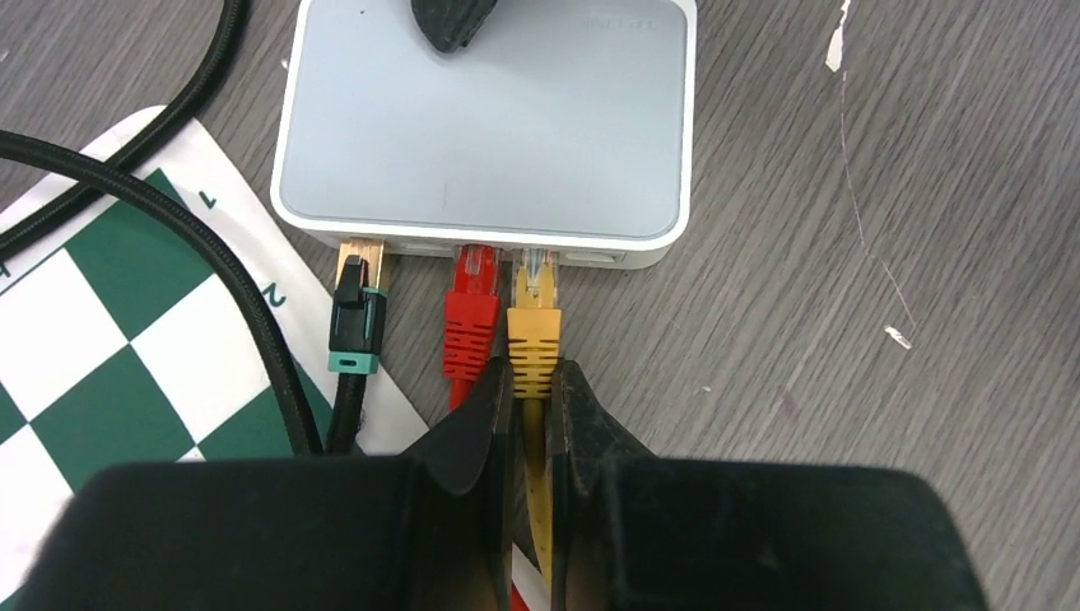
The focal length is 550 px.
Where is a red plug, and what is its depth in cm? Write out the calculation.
Pixel: (474, 295)
Edge pixels: (445, 326), (494, 328)
Size in pixels = √((494 − 445)² + (328 − 326)²) = 49 px
Real size ≈ 1.2 cm
Distance from the camera = focal length × real size / size in pixels = 550 × 1.2 / 49 = 13.5 cm
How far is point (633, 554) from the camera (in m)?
0.032
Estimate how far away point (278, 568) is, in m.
0.030
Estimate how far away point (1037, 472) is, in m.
0.144
